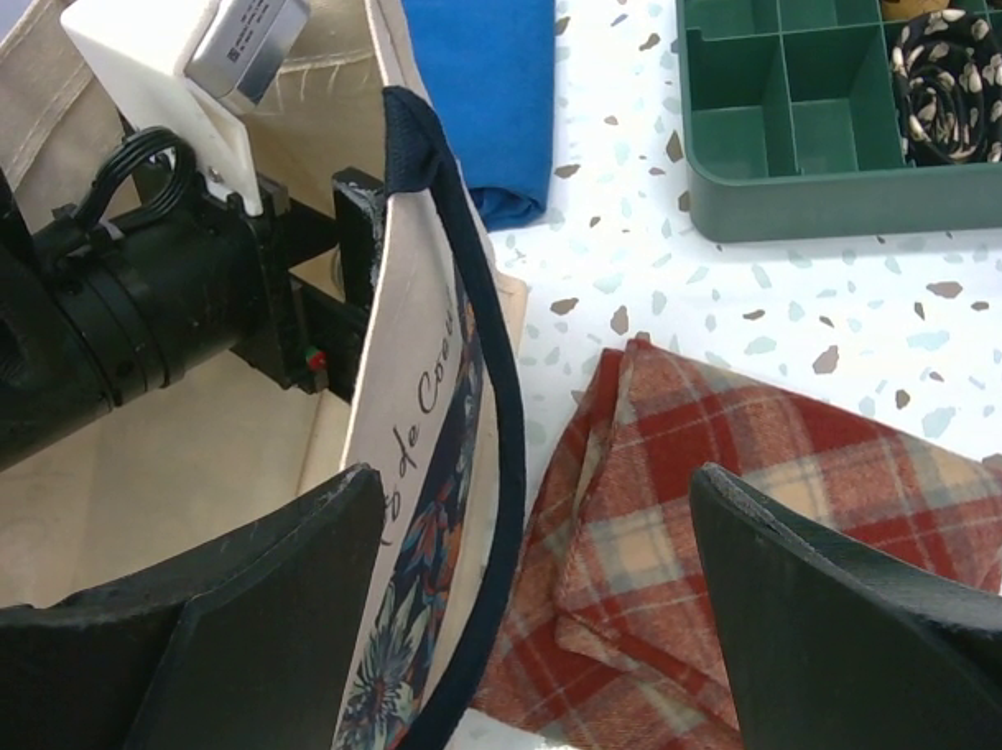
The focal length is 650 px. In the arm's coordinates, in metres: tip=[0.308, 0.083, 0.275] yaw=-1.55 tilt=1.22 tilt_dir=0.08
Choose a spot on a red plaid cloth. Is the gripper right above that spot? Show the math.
Red plaid cloth: pixel (604, 663)
Going straight down, the gripper lands at: (602, 564)
Gap right in the picture ≈ -0.002 m
Gap up in the picture ≈ -0.053 m
Picture right, in the arm's axes = (cos(yaw), sin(yaw)) = (cos(-1.55), sin(-1.55)) = (0.021, -1.000)
Picture up, in the arm's axes = (-sin(yaw), cos(yaw)) = (1.000, 0.021)
Move = gap right × picture right + gap up × picture up = -0.002 × (0.021, -1.000) + (-0.053) × (1.000, 0.021) = (-0.053, 0.001) m
New position = tip + move = (0.308, 0.083) + (-0.053, 0.001) = (0.255, 0.084) m
Length of the move = √((-0.053)² + 0.001²) = 0.053 m
Lined up (within 0.02 m)? 0.053 ≥ 0.02, so no
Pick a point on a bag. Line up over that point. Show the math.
Bag: pixel (209, 453)
Going straight down, the gripper lands at: (602, 564)
Gap right in the picture ≈ -0.215 m
Gap up in the picture ≈ 0.058 m
Picture right, in the arm's axes = (cos(yaw), sin(yaw)) = (cos(-1.55), sin(-1.55)) = (0.021, -1.000)
Picture up, in the arm's axes = (-sin(yaw), cos(yaw)) = (1.000, 0.021)
Move = gap right × picture right + gap up × picture up = -0.215 × (0.021, -1.000) + 0.058 × (1.000, 0.021) = (0.053, 0.216) m
New position = tip + move = (0.308, 0.083) + (0.053, 0.216) = (0.361, 0.299) m
Length of the move = √(0.053² + 0.216²) = 0.222 m
Lined up already (within 0.02 m)? 0.222 ≥ 0.02, so no
